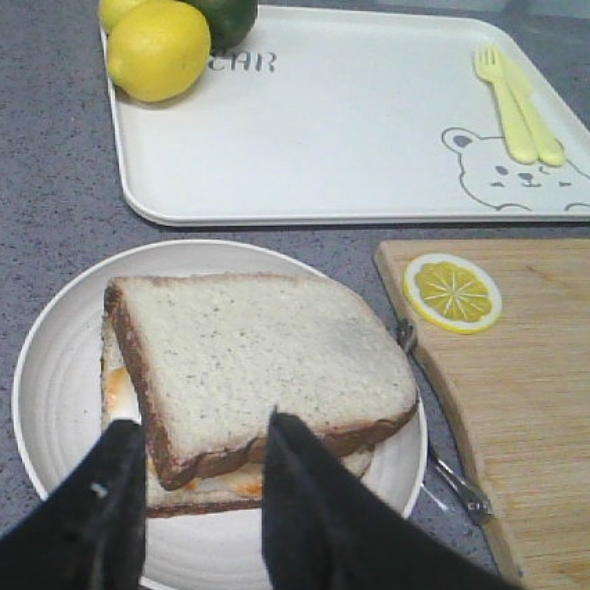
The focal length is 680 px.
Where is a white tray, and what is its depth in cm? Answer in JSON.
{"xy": [341, 139], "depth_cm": 51.3}
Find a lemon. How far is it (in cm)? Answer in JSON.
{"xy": [158, 47], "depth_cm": 46.6}
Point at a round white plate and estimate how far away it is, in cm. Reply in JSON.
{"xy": [57, 402], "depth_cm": 33.1}
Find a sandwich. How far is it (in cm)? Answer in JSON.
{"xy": [223, 485], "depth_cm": 30.2}
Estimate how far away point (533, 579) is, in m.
0.303
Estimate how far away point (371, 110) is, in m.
0.544
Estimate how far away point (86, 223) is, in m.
0.420
